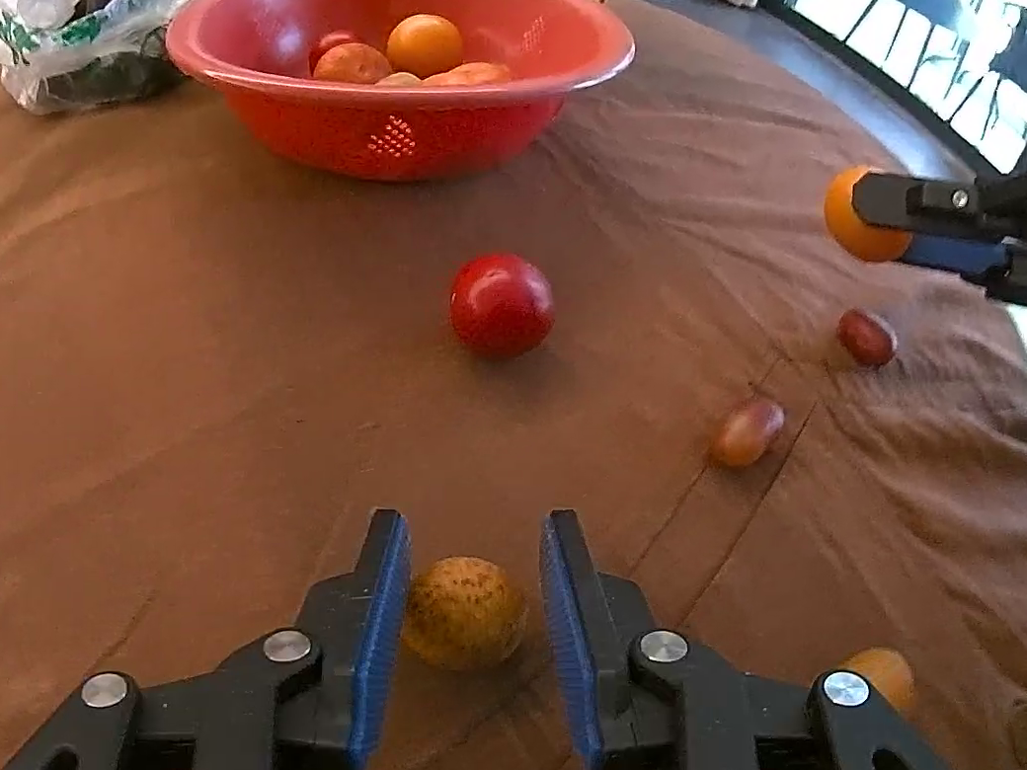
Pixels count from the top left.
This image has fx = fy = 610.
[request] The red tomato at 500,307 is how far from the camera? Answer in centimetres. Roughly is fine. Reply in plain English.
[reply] The z-distance from the camera to the red tomato at 500,307 is 17 cm.
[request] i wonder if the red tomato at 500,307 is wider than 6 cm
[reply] no
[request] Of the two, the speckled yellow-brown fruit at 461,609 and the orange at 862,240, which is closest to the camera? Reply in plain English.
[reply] Depth-wise, of the speckled yellow-brown fruit at 461,609 and the orange at 862,240, the nearer is the speckled yellow-brown fruit.
